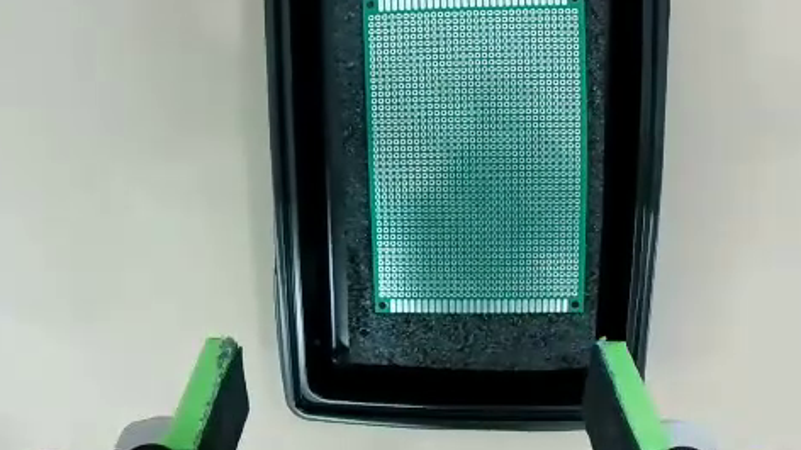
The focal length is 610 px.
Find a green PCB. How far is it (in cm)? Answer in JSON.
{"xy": [476, 99], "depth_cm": 21.5}
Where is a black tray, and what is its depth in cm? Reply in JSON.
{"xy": [330, 382], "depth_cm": 23.5}
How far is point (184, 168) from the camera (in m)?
0.250
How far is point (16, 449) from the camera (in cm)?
29.6
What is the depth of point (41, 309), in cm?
27.4
